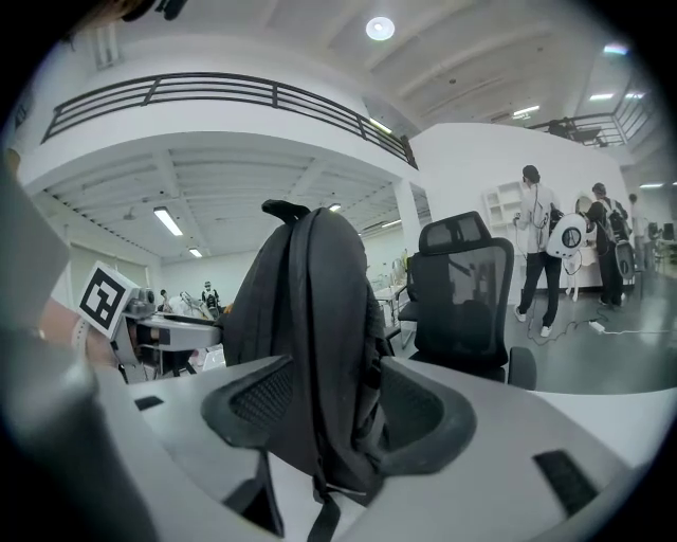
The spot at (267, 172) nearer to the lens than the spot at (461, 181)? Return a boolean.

true

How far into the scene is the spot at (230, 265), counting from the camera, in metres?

4.82 metres

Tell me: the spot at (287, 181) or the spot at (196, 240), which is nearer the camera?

the spot at (287, 181)

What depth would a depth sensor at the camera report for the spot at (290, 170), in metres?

2.06 metres

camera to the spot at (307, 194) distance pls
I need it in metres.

2.91 metres

